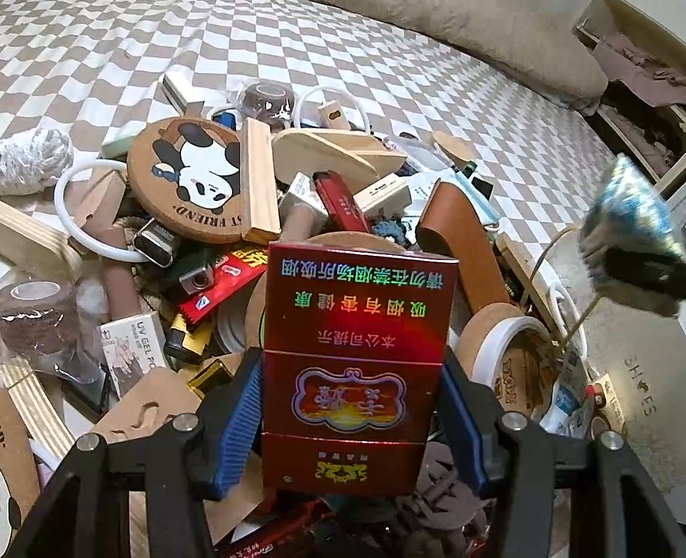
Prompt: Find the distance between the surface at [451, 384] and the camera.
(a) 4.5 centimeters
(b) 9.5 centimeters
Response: (b) 9.5 centimeters

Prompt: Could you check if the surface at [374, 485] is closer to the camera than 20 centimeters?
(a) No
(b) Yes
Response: (b) Yes

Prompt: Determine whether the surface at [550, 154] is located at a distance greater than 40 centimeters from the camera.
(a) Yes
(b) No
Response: (a) Yes

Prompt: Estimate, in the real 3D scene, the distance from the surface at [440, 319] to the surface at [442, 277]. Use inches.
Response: 0.5 inches

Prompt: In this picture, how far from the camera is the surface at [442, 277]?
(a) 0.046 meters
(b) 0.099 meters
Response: (b) 0.099 meters

